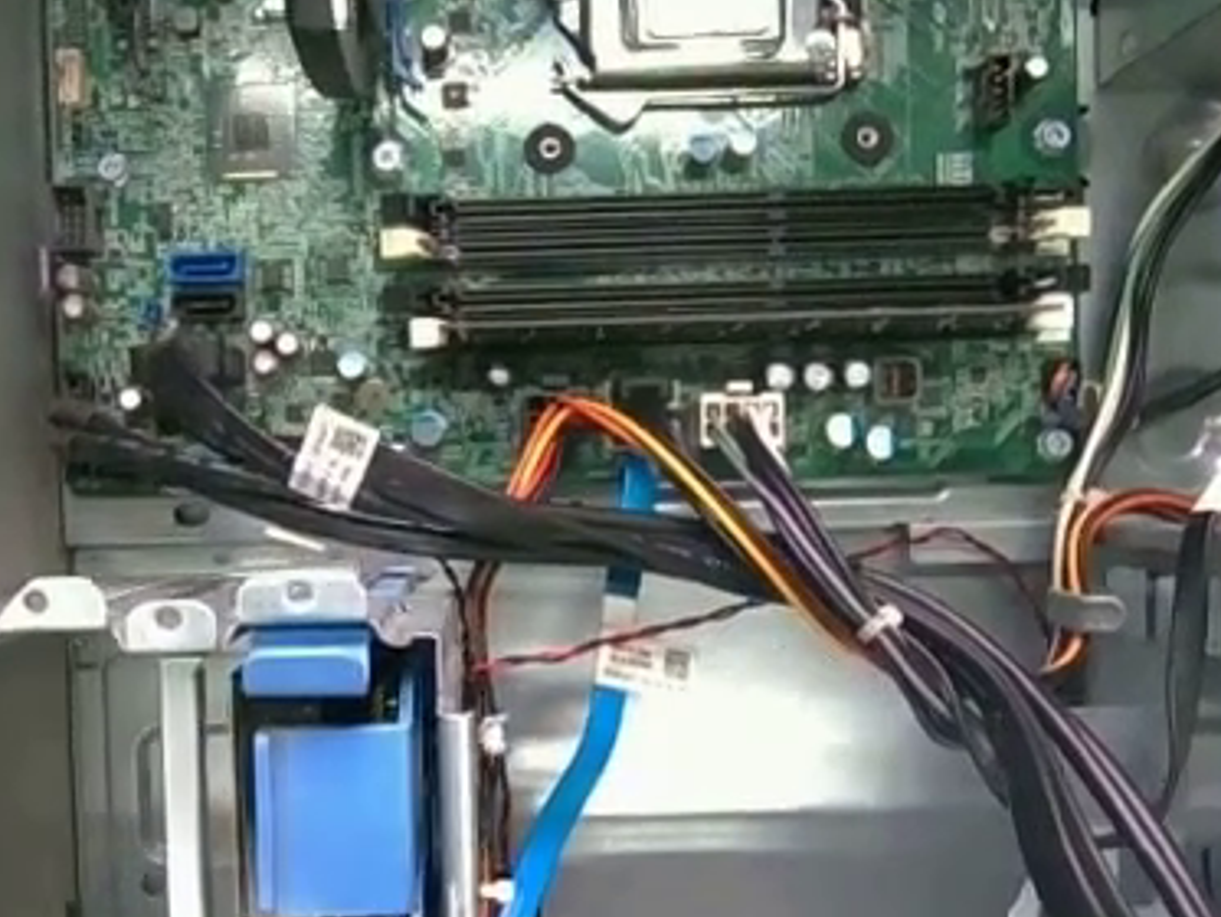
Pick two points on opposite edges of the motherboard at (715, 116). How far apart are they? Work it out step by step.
Physical span ≈ 24.6 cm
Edges: (50, 116), (1078, 116)
Span in pixels = 1078 − 50 = 1028 px
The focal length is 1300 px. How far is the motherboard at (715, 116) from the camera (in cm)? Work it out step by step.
Depth = focal length × physical span / span in pixels = 1300 × 24.6 / 1028 = 31.1 cm
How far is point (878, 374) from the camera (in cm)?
30.2
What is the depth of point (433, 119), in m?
0.311
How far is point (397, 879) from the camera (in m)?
0.178
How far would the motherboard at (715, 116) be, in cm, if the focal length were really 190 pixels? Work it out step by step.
Depth = focal length × physical span / span in pixels = 190 × 24.6 / 1028 = 4.5 cm
